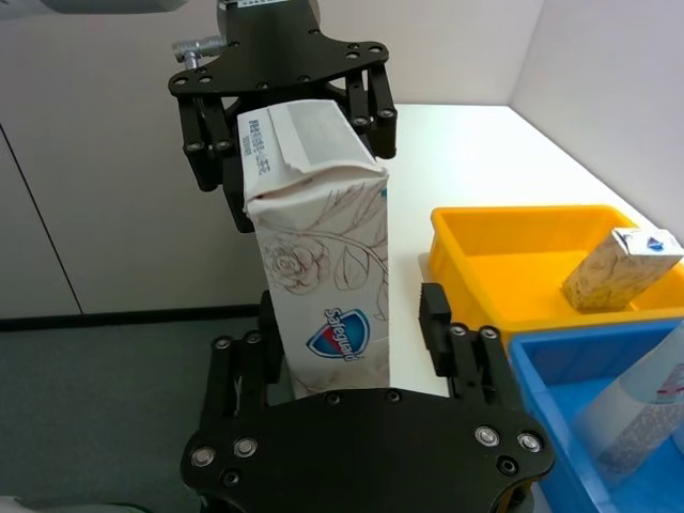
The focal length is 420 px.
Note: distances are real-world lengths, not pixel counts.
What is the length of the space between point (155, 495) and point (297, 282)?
3.283ft

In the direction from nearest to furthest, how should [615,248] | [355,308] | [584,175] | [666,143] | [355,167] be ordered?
[355,167] < [355,308] < [615,248] < [666,143] < [584,175]

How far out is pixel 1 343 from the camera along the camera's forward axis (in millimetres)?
1167

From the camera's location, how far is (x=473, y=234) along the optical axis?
50.0 centimetres

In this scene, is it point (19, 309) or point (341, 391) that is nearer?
point (341, 391)

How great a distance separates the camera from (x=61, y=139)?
33.31 inches

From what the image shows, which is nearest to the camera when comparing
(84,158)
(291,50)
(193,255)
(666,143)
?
(291,50)

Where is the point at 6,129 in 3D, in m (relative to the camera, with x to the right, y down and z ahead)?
(-0.664, -0.246, 0.819)

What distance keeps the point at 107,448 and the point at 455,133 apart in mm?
1044

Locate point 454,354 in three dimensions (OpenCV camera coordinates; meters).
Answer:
(0.039, 0.035, 0.148)

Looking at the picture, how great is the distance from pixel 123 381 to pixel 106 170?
1.820 feet

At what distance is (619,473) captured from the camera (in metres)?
0.298

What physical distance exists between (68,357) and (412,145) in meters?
1.070

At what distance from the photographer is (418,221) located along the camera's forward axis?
1.943 ft

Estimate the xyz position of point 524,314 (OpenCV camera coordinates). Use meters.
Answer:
(0.195, 0.065, 0.453)

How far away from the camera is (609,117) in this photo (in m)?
0.691

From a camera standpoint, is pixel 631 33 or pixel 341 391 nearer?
pixel 341 391

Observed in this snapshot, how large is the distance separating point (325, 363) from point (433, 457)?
5.5cm

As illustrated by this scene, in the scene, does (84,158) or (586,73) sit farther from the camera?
(84,158)

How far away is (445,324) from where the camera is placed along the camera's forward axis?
0.529 feet

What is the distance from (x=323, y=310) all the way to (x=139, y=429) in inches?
42.13

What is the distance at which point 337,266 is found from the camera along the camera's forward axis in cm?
12.6

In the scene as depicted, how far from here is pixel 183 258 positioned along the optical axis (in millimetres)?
1103
